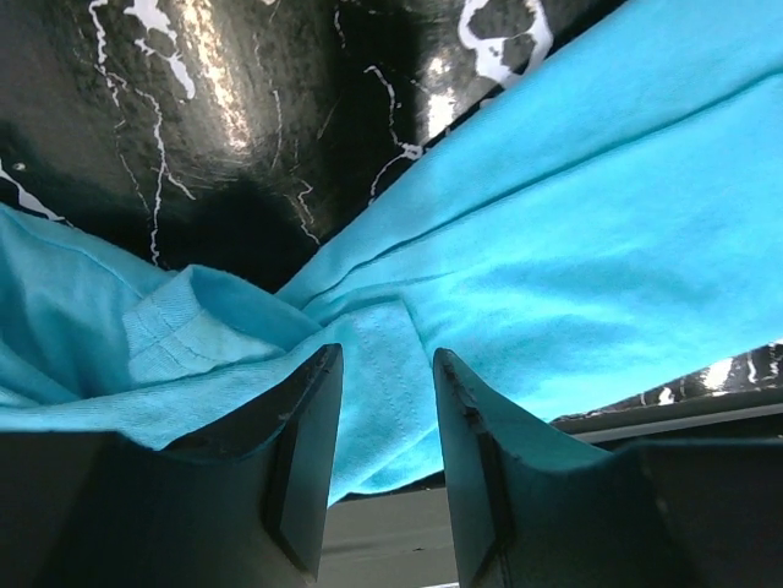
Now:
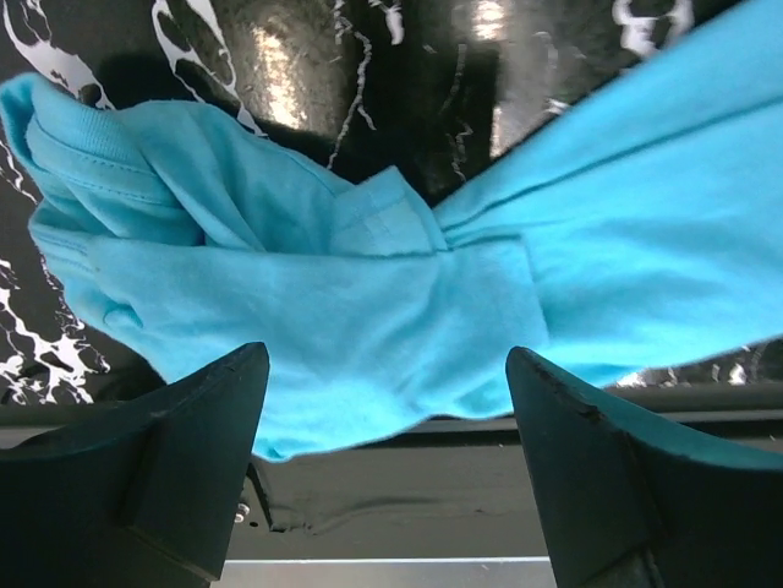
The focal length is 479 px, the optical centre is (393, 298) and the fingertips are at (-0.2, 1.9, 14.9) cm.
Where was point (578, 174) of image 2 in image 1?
[451, 223]
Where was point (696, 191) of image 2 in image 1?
[592, 228]
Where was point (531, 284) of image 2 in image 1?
[420, 352]
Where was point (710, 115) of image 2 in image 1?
[595, 145]
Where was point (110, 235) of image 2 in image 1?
out of view
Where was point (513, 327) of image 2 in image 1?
[402, 407]
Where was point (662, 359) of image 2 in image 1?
[575, 409]
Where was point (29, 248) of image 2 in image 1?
out of view
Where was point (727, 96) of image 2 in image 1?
[611, 121]
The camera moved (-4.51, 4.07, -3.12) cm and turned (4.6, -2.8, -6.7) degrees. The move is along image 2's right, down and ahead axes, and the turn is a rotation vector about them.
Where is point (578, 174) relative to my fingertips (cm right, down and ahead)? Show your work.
Match in image 1: (451, 223)
Lens distortion: small
With the camera's turn undone = (451, 223) rotated by (-4.6, 2.8, 6.7) degrees = (480, 270)
Parallax in x = 480 − 578 = -98 px
Pixels from centre = 480 − 393 = 87 px
Depth = (focal length × move right − pixels from centre × move ahead) ÷ parallax = (479 × (-4.51) − 87 × (-3.12)) ÷ (-98) = (-2160.29 − (-271.44)) ÷ (-98) = -1888.85 ÷ (-98) = 19.3 cm
Right of the camera = (x − centre x) × depth ÷ focal length = (578 − 393) × 19.3 ÷ 479 = 7.5 cm
Down from the camera = (y − centre y) × depth ÷ focal length = (174 − 298) × 19.3 ÷ 479 = -5.0 cm
Offset = (right, down, depth) − fingertips = (7.5, -5.0, 19.3) − (-0.2, 1.9, 14.9) = (7.7, -6.9, 4.4) cm
Would closing now pinch that exact spot? no
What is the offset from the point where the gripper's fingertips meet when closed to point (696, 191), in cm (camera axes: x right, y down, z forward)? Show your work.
Match in image 1: (592, 228)
Lens distortion: small
With the camera's turn undone = (592, 228) rotated by (-4.6, 2.8, 6.7) degrees = (623, 291)
Parallax in y = 291 − 191 = 100 px
Pixels from centre = 291 − 298 = -7 px
Depth = (focal length × move down − pixels from centre × move ahead) ÷ parallax = (479 × 4.07 − (-7) × (-3.12)) ÷ 100 = (1949.53 − 21.84) ÷ 100 = 1927.69 ÷ 100 = 19.3 cm
Right of the camera ≈ 12.4 cm
Down from the camera ≈ -4.4 cm
Offset = (right, down, depth) − fingertips = (12.4, -4.4, 19.3) − (-0.2, 1.9, 14.9) = (12.6, -6.3, 4.4) cm
Would closing now pinch that exact spot? no
